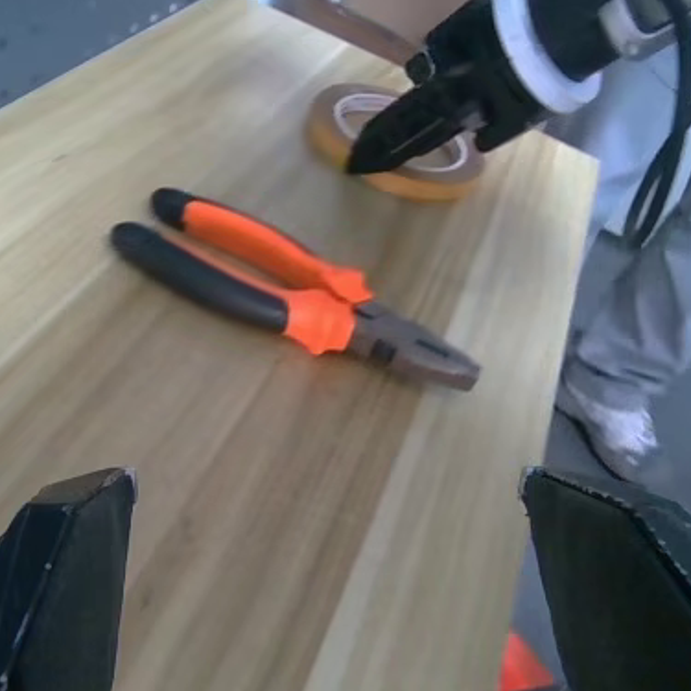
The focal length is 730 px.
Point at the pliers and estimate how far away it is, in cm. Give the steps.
Pixel: (332, 312)
Edge pixels: (172, 234), (472, 384)
Apparent span = sqrt((472 - 172)^2 + (384 - 234)^2) = 335 px
Physical span ≈ 14.9 cm
Depth = focal length * physical span / apparent span = 730 * 14.9 / 335 = 32.5 cm
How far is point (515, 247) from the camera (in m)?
0.404
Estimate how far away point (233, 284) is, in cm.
29.8
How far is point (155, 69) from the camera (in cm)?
42.0
